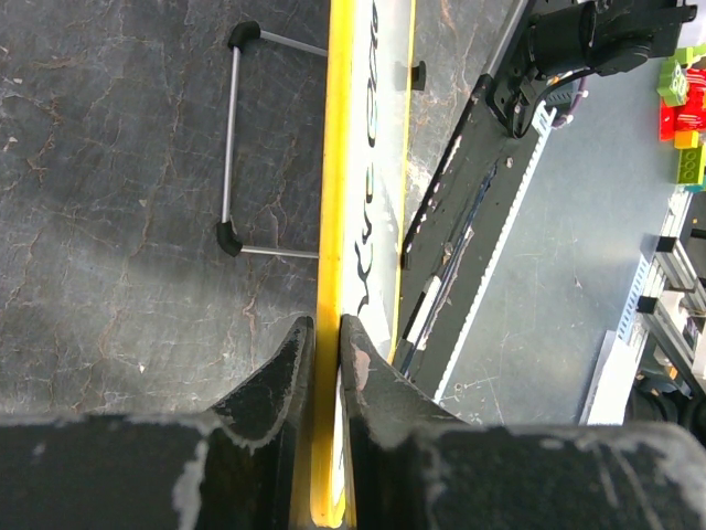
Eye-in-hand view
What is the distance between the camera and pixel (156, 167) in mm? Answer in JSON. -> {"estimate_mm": 296}
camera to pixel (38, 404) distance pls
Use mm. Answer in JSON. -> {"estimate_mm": 266}
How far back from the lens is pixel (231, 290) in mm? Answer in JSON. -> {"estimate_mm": 336}
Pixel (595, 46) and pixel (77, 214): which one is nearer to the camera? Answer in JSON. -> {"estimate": "pixel (77, 214)"}
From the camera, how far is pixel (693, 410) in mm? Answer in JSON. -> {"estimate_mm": 1064}
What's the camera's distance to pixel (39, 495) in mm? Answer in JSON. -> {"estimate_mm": 30}
